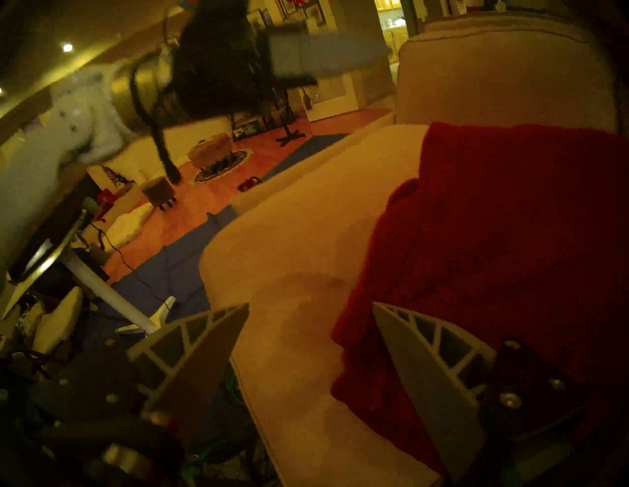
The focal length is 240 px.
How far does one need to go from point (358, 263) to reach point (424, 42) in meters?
0.711

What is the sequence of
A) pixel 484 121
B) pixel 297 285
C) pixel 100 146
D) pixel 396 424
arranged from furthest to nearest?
pixel 484 121 → pixel 297 285 → pixel 100 146 → pixel 396 424

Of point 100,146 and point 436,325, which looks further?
point 100,146

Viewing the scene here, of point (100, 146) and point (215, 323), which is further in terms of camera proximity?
point (100, 146)

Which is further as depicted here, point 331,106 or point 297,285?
point 331,106

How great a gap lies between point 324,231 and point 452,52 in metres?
0.592

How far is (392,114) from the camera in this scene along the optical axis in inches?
32.36

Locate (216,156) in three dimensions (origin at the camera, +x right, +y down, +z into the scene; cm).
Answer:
(-130.2, -117.7, 322.2)

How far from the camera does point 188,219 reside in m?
2.418

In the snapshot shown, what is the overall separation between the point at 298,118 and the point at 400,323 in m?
4.389

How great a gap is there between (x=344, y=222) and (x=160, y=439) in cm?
36.0

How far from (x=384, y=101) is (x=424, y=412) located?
12.362 feet

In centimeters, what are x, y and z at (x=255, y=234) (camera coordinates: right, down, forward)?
(-10.5, -1.3, 46.2)

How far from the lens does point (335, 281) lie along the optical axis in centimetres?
30.4

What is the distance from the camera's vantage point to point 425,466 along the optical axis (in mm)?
148

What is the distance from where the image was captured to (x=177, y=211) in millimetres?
2717

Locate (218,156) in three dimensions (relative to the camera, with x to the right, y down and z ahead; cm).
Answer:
(-127.2, -118.1, 323.8)

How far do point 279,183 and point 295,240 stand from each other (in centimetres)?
33.5

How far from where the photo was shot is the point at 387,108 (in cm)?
283.8

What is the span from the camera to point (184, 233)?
2.189 m

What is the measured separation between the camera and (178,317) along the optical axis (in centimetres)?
132.6

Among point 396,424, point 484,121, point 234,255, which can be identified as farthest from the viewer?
point 484,121

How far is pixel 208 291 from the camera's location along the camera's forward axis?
45.0 centimetres
